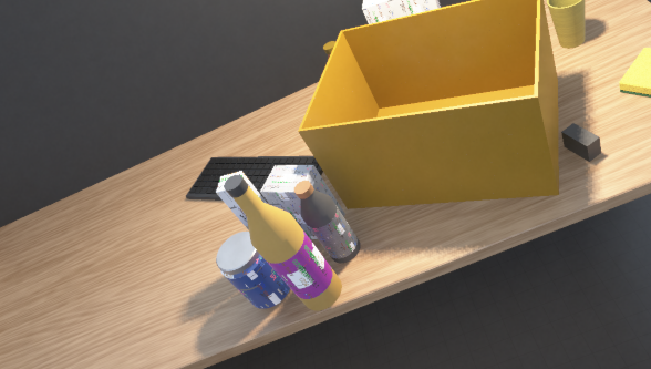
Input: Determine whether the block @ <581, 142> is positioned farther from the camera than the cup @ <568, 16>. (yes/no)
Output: no
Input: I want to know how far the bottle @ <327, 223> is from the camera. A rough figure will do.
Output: approx. 91 centimetres
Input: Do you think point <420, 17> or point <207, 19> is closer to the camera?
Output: point <420, 17>
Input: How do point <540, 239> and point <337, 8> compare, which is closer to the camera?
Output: point <337, 8>
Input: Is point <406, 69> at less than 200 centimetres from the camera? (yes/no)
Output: yes
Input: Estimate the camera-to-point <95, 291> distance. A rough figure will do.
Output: approx. 125 centimetres
